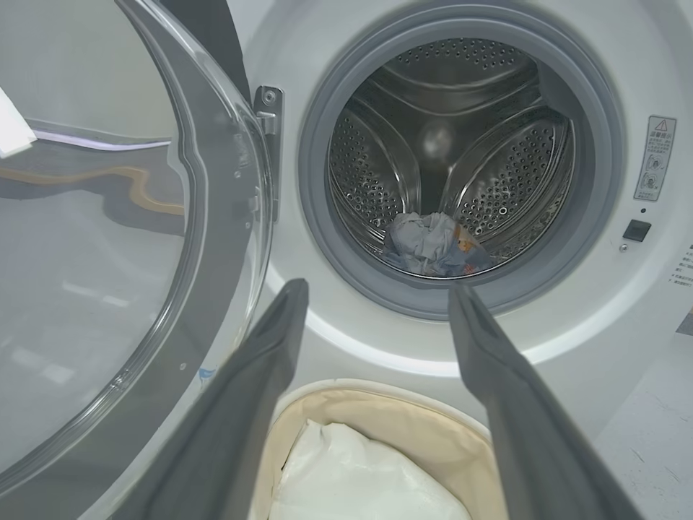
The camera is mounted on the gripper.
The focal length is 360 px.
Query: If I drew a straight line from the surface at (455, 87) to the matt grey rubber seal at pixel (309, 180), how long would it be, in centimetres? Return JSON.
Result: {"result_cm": 37.6}
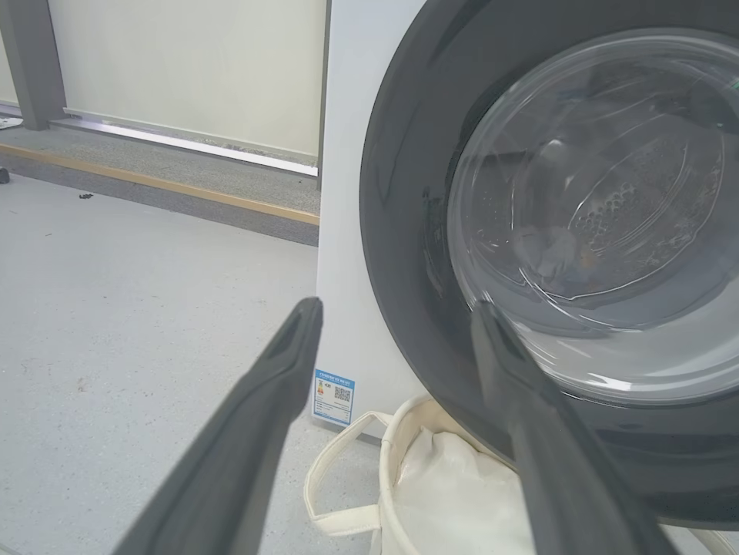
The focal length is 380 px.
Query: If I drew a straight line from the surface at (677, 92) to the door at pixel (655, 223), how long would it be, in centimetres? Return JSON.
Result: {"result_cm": 12.7}
